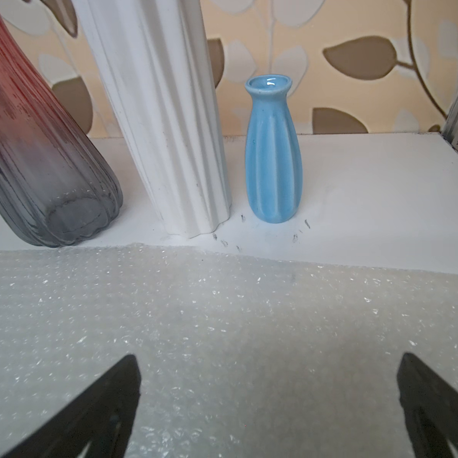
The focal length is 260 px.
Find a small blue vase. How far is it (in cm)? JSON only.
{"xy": [273, 147], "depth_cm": 23.1}
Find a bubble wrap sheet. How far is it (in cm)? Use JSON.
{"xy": [268, 347], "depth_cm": 19.3}
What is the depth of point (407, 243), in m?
0.262
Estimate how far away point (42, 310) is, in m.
0.220
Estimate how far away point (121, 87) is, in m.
0.179
